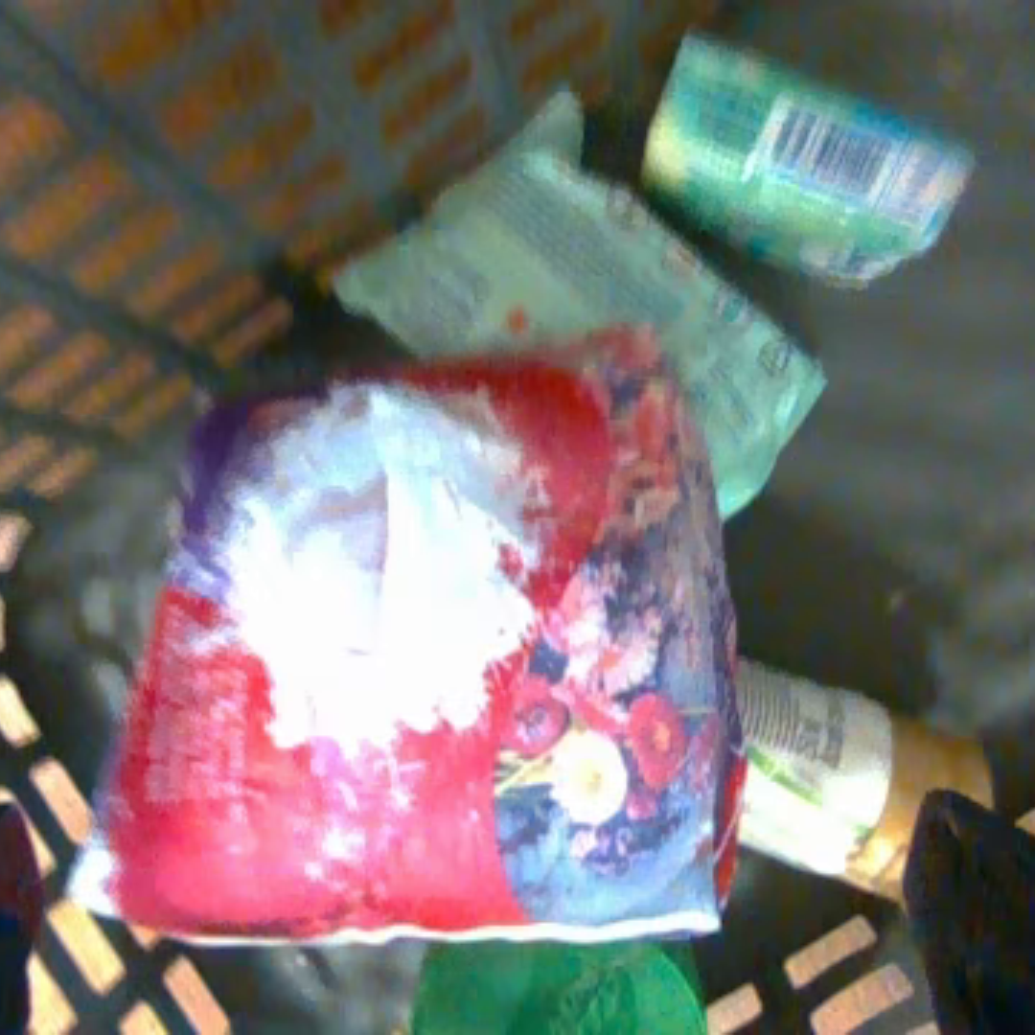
How far should the jaws open to grab the barcoded can?
Answer: approximately 4.5 cm
How long is the barcoded can in actual size?
Answer: approximately 7.5 cm
What distance separates the red packet seen at (424, 662) from the barcoded can seen at (809, 156)?
Answer: approximately 15.5 cm
